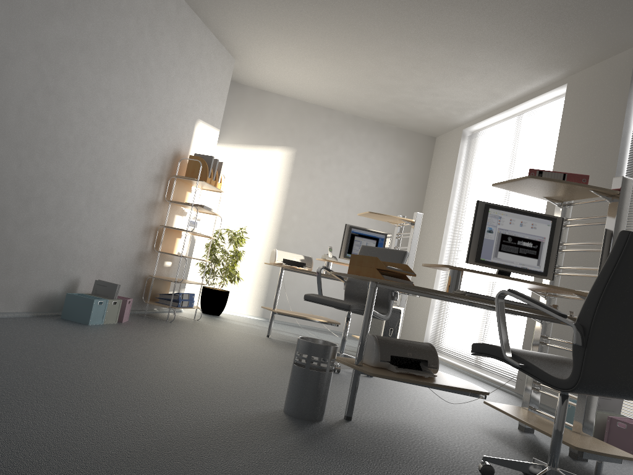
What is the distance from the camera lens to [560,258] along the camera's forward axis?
347 centimetres

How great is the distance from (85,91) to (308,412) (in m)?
2.96

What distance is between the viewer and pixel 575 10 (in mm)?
4052

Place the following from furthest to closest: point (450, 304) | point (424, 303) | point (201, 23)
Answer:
1. point (424, 303)
2. point (450, 304)
3. point (201, 23)

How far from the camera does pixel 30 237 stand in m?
3.83

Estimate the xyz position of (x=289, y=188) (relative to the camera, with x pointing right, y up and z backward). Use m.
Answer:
(-0.36, 0.65, -7.36)

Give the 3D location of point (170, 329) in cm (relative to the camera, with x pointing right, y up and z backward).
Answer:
(-125, -79, -470)

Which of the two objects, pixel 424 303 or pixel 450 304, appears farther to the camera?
pixel 424 303

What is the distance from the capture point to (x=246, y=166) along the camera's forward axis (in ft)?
23.7

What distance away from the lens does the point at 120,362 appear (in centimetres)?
305

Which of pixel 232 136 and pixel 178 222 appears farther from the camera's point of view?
pixel 232 136

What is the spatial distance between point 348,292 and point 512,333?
68.5 inches

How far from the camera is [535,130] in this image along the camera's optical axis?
5649 millimetres

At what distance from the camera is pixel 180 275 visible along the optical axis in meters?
6.06

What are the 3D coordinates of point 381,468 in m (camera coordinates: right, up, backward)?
(0.25, -0.90, -2.14)

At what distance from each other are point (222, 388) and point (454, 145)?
5.28 m

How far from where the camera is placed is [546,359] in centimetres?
225

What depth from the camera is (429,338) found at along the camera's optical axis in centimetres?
691

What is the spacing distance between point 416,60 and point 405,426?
3.79 m

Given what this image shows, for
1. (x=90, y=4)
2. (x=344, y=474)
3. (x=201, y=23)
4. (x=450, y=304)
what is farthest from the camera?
(x=450, y=304)

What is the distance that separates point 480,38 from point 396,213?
3.26 m

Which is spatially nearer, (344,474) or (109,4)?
(344,474)

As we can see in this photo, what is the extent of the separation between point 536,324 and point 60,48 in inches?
145
